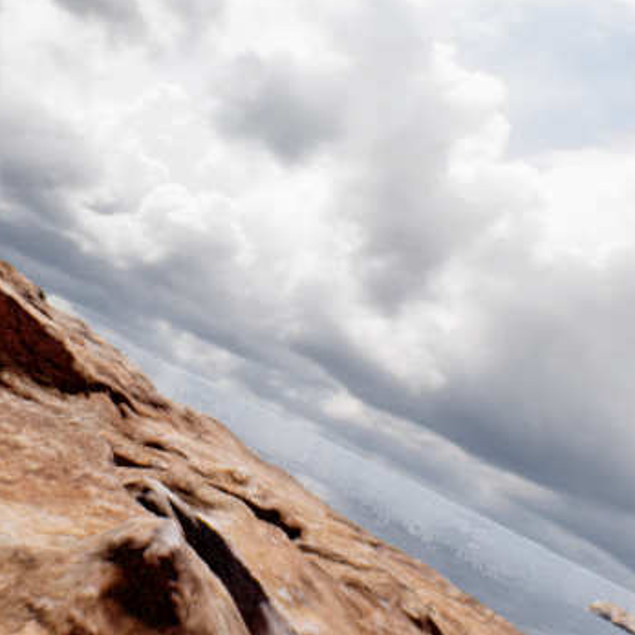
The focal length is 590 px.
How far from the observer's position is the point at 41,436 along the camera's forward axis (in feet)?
79.8

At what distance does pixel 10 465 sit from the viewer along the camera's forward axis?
69.5 feet

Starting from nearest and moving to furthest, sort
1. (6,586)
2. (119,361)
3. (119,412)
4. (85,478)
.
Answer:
(6,586) → (85,478) → (119,412) → (119,361)

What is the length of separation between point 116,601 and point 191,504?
12962mm

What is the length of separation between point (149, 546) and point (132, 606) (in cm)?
151

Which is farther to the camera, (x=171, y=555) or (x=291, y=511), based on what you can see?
(x=291, y=511)

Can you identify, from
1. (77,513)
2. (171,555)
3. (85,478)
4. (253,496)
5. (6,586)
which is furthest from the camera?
(253,496)

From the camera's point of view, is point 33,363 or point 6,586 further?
point 33,363

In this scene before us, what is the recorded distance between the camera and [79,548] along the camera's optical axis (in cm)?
1721

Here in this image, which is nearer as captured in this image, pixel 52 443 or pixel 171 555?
pixel 171 555

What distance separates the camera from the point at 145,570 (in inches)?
634

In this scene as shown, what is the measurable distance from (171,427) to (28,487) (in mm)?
29157

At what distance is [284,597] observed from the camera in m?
25.0

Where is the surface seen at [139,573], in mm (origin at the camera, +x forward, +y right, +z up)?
(15991, -4739, -6500)

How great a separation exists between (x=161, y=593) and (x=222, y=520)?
1164 centimetres

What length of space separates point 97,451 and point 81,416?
16172mm

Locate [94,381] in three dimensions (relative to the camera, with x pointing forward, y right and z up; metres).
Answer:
(44.69, -17.48, -4.90)

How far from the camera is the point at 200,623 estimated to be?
53.0 ft

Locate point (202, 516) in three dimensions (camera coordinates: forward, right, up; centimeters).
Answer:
(2589, -506, -814)

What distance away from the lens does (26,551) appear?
1593 cm

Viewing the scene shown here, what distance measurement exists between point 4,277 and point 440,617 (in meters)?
47.3

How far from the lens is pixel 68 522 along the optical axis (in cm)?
1984

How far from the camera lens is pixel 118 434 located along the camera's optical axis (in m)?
42.8
